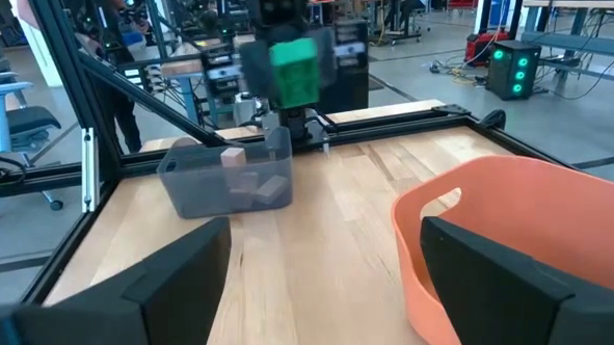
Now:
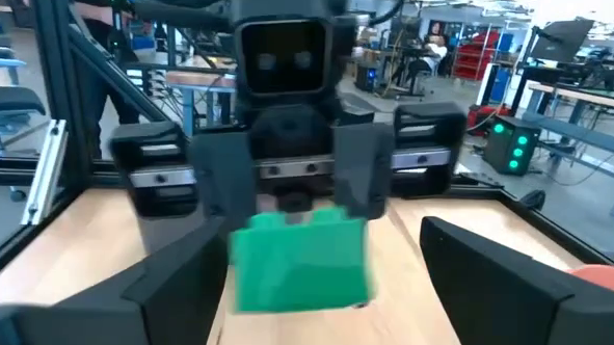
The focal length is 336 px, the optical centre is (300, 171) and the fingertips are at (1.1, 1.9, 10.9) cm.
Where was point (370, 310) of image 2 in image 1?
[350, 223]
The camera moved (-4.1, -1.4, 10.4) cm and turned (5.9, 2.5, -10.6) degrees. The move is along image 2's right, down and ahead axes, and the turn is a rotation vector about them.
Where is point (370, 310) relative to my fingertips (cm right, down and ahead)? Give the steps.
In image 1: (350, 223)
Lens distortion: small
With the camera's turn undone = (350, 223) rotated by (-5.9, -2.5, 10.6) degrees = (322, 266)
Parallax in x = 322 - 370 = -48 px
Pixels from centre = 322 - 300 = 22 px
Depth = (focal length · move right - pixels from centre · move ahead) / parallax = (336 · (-4.1) - 22 · 10.4) / (-48) = (-1377.6 - 228.8) / (-48) = -1606.4 / (-48) = 33.5 cm
Right of the camera = (x - centre x) · depth / focal length = (370 - 300) · 33.5 / 336 = 7.0 cm
Down from the camera = (y - centre y) · depth / focal length = (310 - 171) · 33.5 / 336 = 13.9 cm
Offset = (right, down, depth) - fingertips = (7.0, 13.9, 33.5) - (1.1, 1.9, 10.9) = (5.9, 12.0, 22.6) cm
Between the fingers? no
